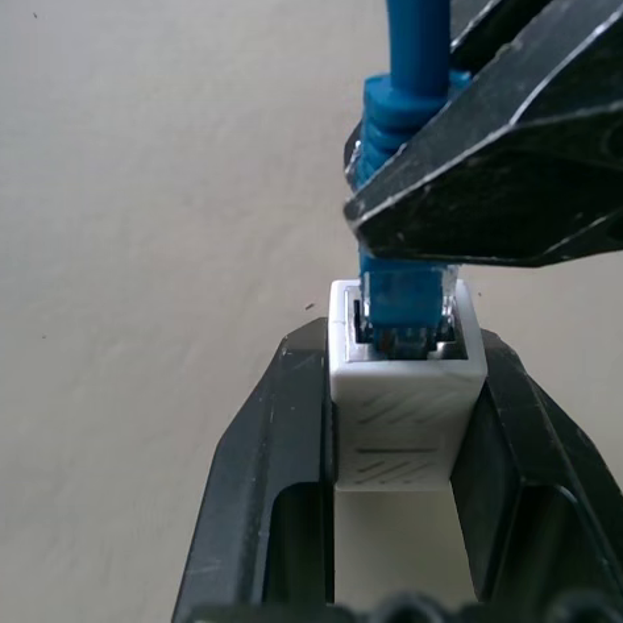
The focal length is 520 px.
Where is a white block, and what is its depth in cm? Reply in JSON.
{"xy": [402, 411], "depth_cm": 7.2}
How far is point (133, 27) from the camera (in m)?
0.115
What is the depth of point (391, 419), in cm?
7.4
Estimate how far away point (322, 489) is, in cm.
5.9
